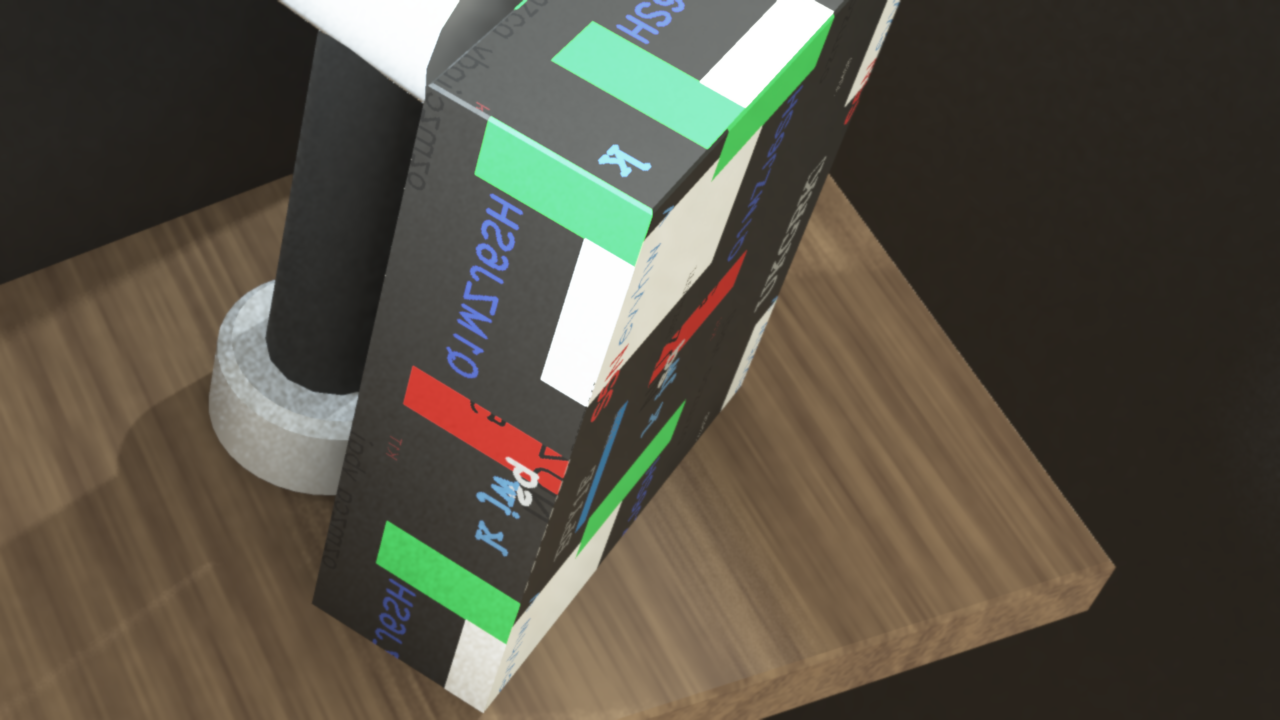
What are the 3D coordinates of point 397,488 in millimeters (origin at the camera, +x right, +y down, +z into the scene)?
(-67, 35, 615)

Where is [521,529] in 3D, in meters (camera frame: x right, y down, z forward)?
(-0.032, 0.045, 0.598)

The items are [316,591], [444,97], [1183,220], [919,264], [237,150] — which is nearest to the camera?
[444,97]

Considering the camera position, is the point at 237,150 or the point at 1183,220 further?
the point at 1183,220

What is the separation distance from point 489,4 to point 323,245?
10.2cm

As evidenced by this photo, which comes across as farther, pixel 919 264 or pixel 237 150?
pixel 919 264

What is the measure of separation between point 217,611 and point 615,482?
124 mm

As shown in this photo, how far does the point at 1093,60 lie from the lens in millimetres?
1207

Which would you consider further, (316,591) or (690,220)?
(316,591)

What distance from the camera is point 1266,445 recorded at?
1152 mm

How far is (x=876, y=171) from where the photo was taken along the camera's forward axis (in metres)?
1.403

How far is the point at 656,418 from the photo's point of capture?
65.5 cm

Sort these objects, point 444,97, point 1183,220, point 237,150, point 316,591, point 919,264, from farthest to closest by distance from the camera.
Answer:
point 919,264 > point 1183,220 > point 237,150 > point 316,591 > point 444,97

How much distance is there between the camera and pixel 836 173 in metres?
1.441

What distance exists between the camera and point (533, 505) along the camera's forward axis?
590mm

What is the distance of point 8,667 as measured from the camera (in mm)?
631

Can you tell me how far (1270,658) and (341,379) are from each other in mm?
678

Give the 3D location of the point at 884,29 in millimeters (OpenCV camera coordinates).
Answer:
(71, -96, 651)

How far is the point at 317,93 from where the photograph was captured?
0.604 meters

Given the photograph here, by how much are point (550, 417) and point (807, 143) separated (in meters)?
0.126

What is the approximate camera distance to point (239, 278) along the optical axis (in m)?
0.750

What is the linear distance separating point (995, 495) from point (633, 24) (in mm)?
279

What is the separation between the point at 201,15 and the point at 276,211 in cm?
9.7
